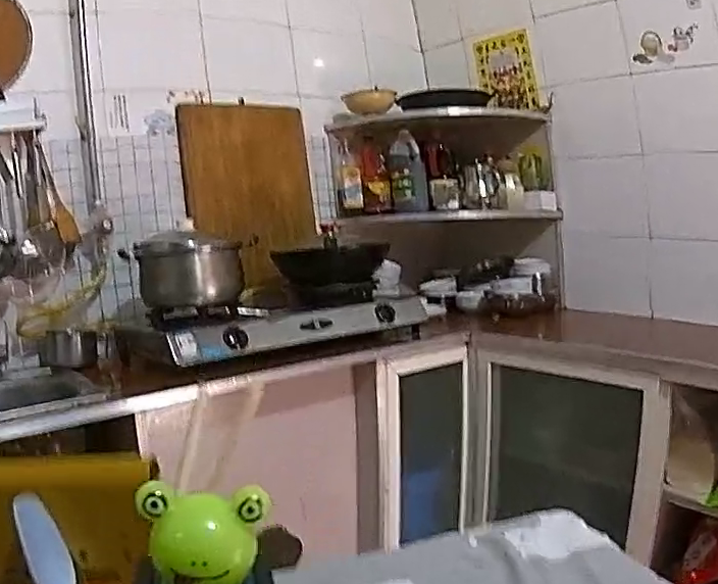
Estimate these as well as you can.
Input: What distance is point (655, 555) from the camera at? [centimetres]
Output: Its depth is about 127.5 cm.
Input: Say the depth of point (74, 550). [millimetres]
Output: Roughly 254 mm from the viewpoint.
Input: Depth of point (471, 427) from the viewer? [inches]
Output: I'd say 64.6 in.
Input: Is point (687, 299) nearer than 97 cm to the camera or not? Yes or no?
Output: no
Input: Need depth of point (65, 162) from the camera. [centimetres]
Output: Looks like 150.6 cm.
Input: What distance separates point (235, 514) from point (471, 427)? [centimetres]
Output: Somewhere around 159.5 cm.
